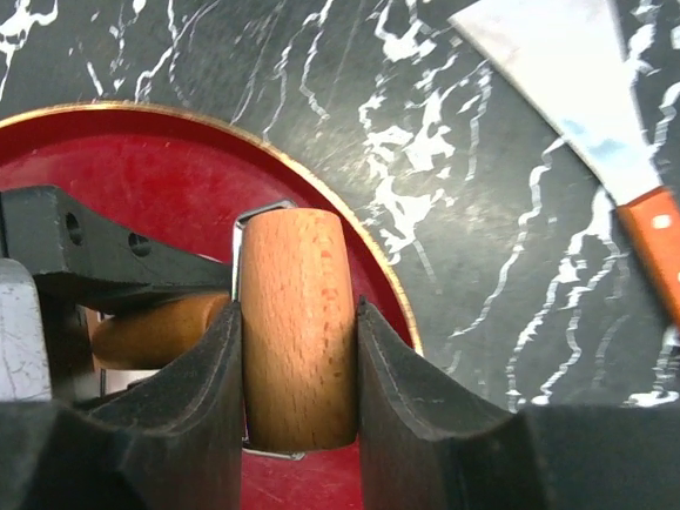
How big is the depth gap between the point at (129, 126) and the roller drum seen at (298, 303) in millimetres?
118 mm
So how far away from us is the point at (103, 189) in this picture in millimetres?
252 mm
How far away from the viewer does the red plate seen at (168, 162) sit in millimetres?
253 mm
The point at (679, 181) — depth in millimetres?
270 mm
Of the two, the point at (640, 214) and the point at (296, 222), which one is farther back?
the point at (640, 214)
